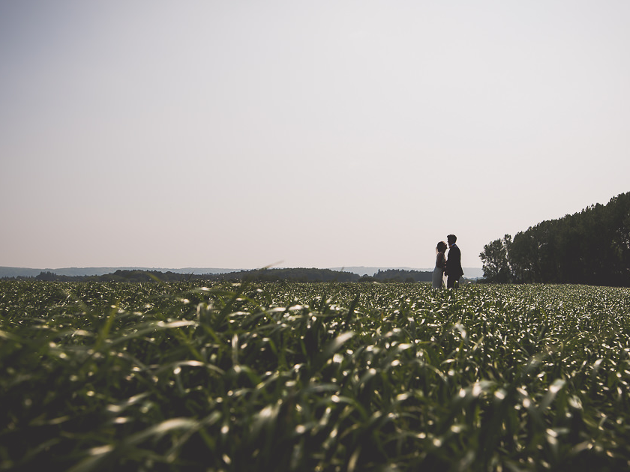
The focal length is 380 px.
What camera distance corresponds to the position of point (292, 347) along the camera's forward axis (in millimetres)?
2301

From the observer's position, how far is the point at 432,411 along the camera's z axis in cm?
182

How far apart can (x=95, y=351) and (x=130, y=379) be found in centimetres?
37

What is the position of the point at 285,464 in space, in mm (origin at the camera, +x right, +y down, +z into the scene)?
(-107, 831, 1352)

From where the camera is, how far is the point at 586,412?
2.16 meters

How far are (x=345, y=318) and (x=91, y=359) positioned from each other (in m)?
1.53

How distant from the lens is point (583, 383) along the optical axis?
2.93 meters

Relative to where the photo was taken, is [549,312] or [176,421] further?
[549,312]

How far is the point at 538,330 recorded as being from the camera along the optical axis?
452 centimetres

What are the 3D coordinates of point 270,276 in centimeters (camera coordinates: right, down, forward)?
(-31, 29, 267)

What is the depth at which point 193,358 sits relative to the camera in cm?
195

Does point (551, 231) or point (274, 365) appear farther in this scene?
point (551, 231)

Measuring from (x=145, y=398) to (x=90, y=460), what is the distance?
66 cm

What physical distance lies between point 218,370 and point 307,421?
1.58ft

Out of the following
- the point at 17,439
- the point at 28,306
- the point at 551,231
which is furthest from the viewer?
the point at 551,231

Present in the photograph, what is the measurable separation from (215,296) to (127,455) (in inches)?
97.1

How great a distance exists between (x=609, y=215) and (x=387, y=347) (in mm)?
68075

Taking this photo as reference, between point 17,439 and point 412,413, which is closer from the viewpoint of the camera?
point 17,439

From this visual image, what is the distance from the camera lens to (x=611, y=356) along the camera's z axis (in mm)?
3740

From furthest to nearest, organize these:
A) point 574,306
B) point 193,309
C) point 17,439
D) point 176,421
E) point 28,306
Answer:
1. point 574,306
2. point 28,306
3. point 193,309
4. point 17,439
5. point 176,421

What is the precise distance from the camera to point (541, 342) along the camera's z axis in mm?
3733

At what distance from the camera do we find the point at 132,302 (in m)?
6.84

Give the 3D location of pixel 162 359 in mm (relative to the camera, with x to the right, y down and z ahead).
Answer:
(-793, 654, 1977)
